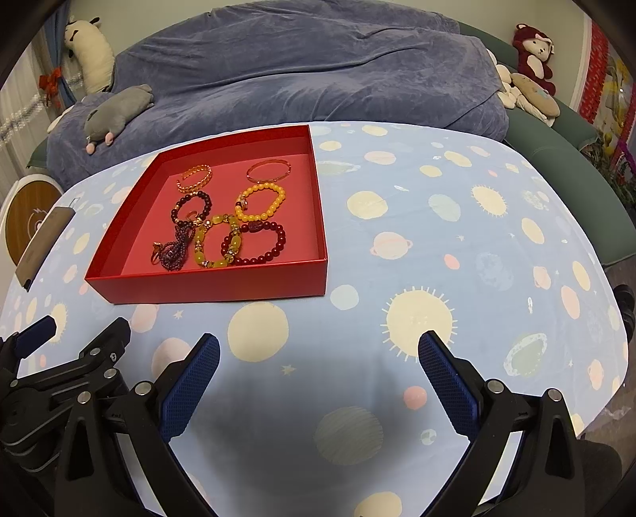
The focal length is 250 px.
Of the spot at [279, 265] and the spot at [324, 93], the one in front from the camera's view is the spot at [279, 265].
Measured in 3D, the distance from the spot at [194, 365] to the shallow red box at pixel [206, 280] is 4 inches.
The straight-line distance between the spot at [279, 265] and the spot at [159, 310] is 5 inches.
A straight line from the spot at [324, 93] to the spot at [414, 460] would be 38 inches long.
